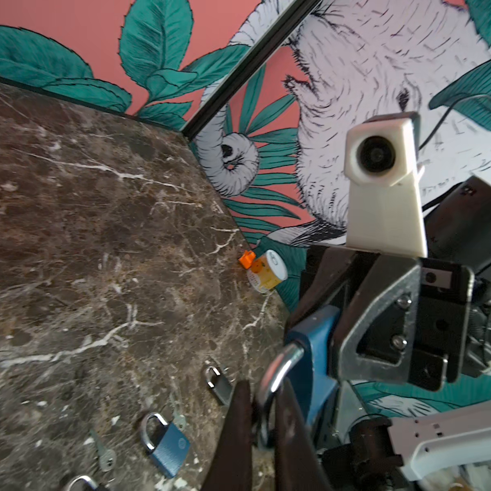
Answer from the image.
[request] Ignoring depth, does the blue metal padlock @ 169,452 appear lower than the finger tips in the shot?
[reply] yes
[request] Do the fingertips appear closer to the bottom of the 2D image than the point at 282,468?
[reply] no
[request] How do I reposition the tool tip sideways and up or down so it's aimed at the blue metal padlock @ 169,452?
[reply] left: 9.9 cm and down: 24.1 cm
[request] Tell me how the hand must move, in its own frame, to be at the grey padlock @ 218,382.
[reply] left: 6.2 cm, down: 27.0 cm and forward: 21.0 cm
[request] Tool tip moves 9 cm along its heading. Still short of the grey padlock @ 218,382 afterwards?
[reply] yes
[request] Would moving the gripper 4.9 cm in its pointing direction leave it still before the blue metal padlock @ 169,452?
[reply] yes
